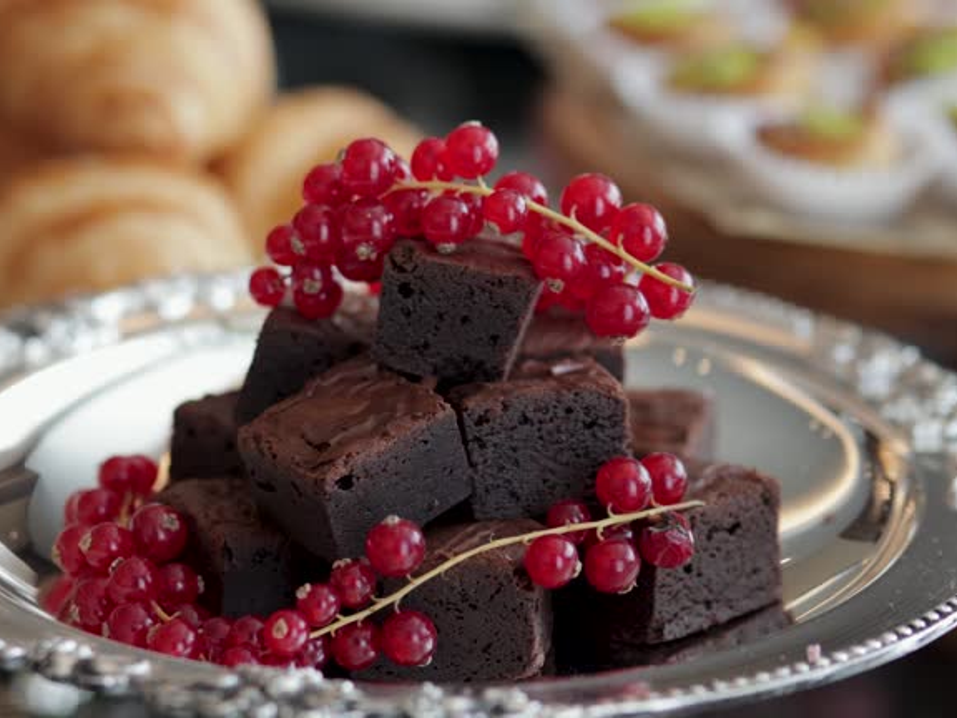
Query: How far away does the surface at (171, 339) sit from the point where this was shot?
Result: roughly 520 mm
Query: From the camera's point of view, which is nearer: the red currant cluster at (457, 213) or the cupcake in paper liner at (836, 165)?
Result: the red currant cluster
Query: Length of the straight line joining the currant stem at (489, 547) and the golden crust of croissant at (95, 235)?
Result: roughly 238 mm
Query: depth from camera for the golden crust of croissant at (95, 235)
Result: roughly 618 mm
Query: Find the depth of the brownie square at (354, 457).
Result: roughly 413 mm
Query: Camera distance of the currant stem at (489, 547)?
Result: roughly 414 mm
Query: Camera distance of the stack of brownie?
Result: roughly 427 mm
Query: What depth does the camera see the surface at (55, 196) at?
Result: roughly 632 mm
